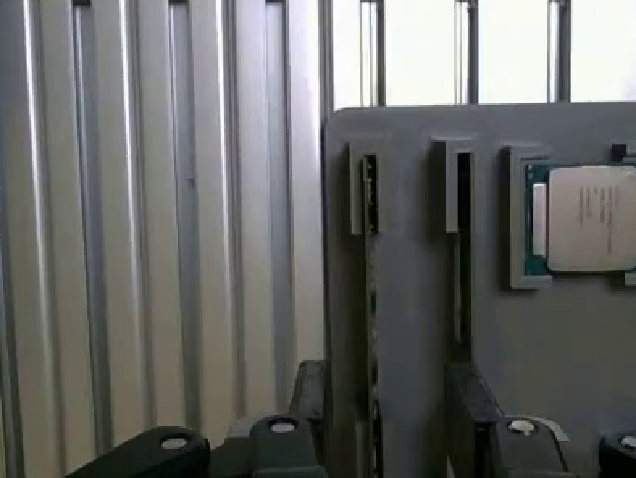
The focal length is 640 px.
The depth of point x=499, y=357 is 27.1 centimetres.
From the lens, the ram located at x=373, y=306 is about 26.2 centimetres away.
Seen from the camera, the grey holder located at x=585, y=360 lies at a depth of 27.1 centimetres.
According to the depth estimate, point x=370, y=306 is 24.4 centimetres from the camera.
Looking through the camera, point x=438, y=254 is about 26.7 centimetres away.
